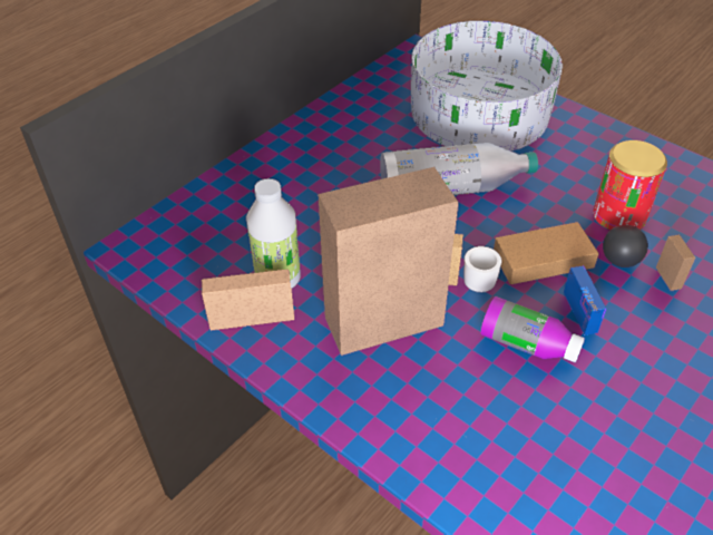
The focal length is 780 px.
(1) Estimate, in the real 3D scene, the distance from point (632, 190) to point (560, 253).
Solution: 126 mm
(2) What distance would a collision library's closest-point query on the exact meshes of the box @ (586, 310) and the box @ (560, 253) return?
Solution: 30 mm
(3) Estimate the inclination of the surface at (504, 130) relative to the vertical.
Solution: 2°
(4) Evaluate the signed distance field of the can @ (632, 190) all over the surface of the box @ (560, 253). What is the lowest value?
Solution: 44 mm
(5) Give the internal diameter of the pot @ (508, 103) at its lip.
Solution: 228 mm
